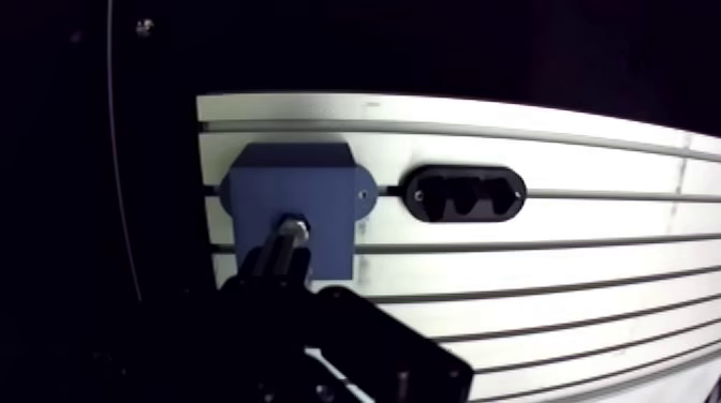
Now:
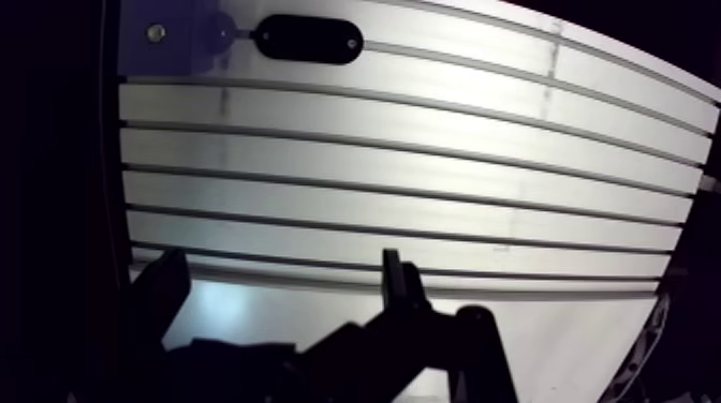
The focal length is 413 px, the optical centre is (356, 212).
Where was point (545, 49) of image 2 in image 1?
[675, 167]
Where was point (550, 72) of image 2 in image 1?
[678, 188]
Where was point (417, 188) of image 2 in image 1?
[557, 321]
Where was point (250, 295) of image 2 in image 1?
out of view
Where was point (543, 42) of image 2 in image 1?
[674, 159]
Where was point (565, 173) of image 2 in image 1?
[677, 274]
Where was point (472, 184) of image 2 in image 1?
[605, 308]
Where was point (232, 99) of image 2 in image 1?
[372, 267]
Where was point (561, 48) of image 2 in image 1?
[688, 162]
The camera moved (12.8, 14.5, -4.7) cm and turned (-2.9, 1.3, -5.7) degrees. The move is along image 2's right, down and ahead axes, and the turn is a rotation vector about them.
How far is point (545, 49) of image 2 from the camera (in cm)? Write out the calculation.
In image 1: (675, 167)
Lens distortion: too large to triangulate
Estimated depth ≈ 38.8 cm
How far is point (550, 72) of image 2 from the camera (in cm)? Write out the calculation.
In image 1: (678, 188)
Lens distortion: too large to triangulate
Estimated depth ≈ 39.8 cm
